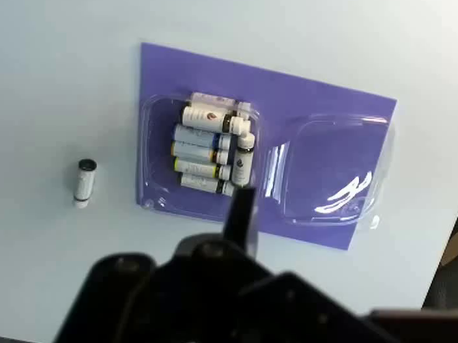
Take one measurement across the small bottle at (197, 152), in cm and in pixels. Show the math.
Actual size ≈ 7.6 cm
Endpoints: (171, 148), (228, 158)
Apparent size = √((228 - 171)² + (158 - 148)²) = 58 px
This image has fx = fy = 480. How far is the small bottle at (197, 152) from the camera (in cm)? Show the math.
Distance from the camera = focal length · actual size / apparent size = 480 · 7.6 / 58 = 62.9 cm
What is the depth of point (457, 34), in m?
0.554
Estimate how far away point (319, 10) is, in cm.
55.1
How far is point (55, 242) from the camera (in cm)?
77.8
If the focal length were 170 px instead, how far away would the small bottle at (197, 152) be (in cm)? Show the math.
Distance from the camera = focal length · actual size / apparent size = 170 · 7.6 / 58 = 22.3 cm
